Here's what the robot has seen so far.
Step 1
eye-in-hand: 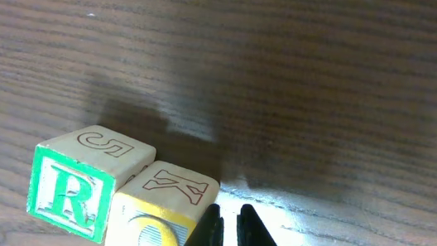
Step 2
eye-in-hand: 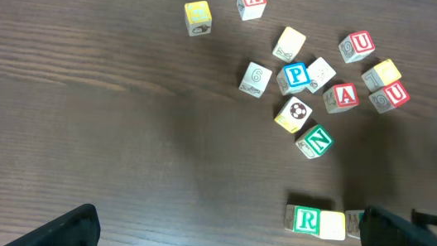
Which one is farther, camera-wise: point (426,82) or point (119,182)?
Point (426,82)
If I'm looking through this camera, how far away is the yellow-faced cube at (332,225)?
About 29.6 cm
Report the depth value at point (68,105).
About 33.2 cm
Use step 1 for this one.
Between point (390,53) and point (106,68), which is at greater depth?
Point (106,68)
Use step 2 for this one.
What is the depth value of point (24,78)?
About 33.5 cm
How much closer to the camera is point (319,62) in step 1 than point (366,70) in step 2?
29.0 cm
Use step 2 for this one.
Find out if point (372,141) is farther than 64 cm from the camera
Nope
